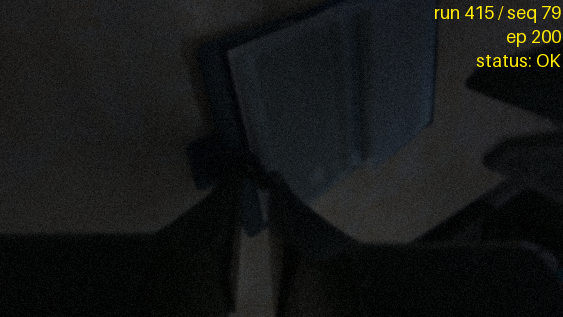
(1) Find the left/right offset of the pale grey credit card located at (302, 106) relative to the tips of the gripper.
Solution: The off-center distance of the pale grey credit card located at (302, 106) from the gripper centerline is 2.3 centimetres to the right.
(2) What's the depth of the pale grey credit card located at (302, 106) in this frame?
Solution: The distance from the camera to the pale grey credit card located at (302, 106) comes out to 15.8 centimetres.
